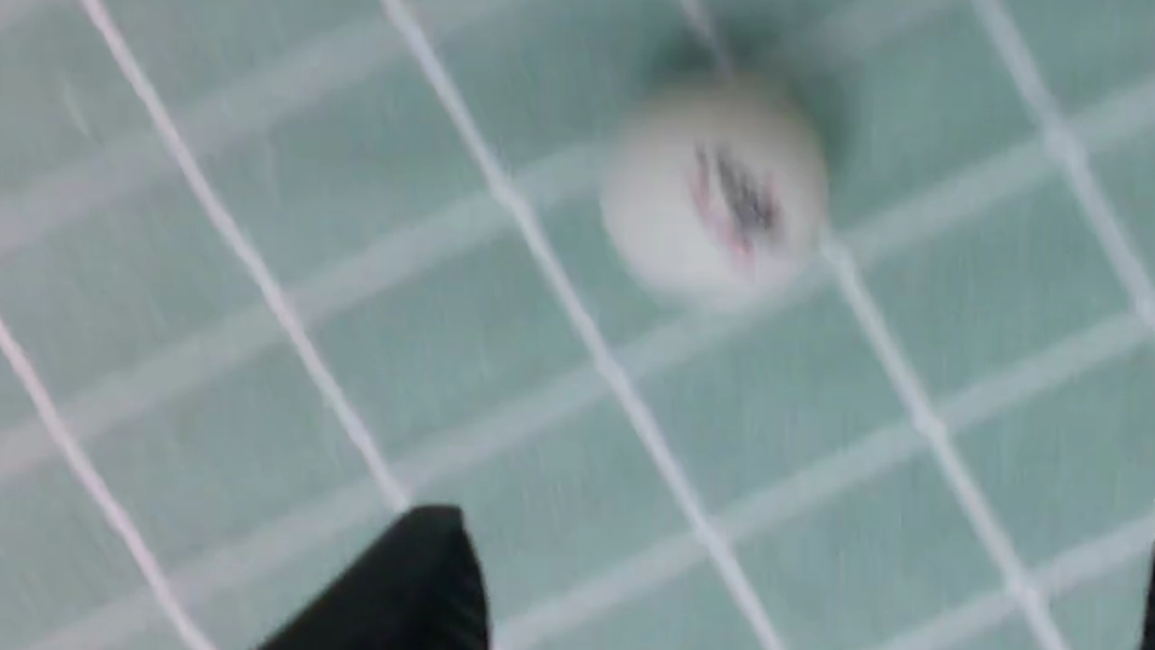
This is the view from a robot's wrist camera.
The width across the white ball at (718,166) works out to 43 millimetres.
